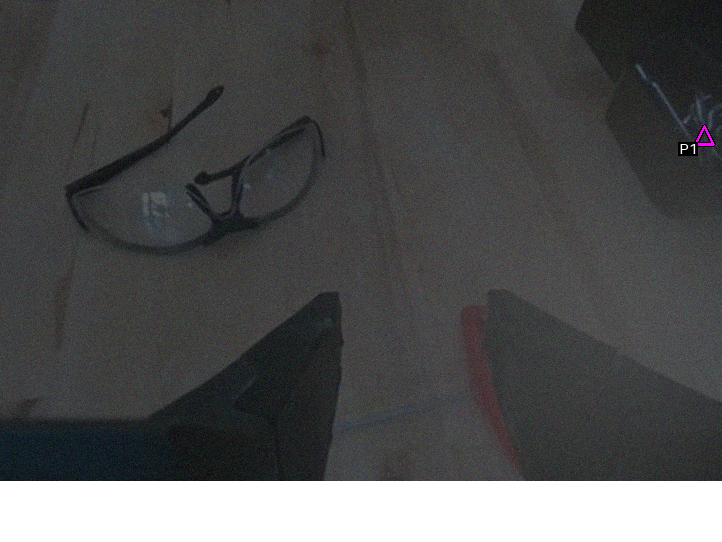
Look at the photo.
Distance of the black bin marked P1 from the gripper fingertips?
Approx. 9.2 in.
